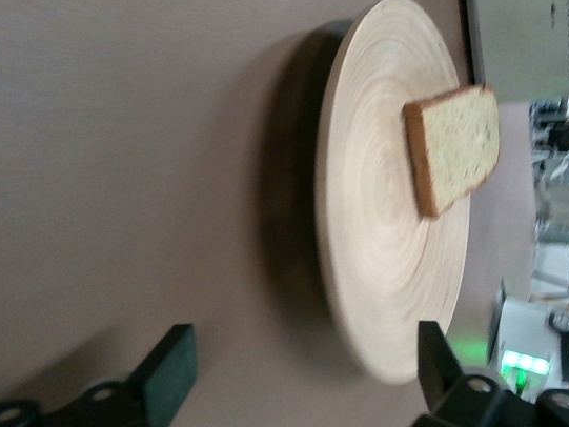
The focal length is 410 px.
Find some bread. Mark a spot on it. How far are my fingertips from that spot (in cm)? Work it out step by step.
Where the fingertips would meet: at (307, 333), depth ≈ 16.4 cm
Bread: at (452, 126), depth ≈ 39.2 cm
Forward = object depth - fingertip depth = 39.2 - 16.4 = 22.8 cm
Right of the fingertips ≈ 12.5 cm
Down from the fingertips ≈ -11.3 cm
Straight-line distance = √(forward² + right² + down²) = √(22.8² + 12.5² + (-11.3)²) = 28.4 cm
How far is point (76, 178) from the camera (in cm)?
15.1
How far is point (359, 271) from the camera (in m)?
0.288
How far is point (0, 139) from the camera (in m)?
0.132
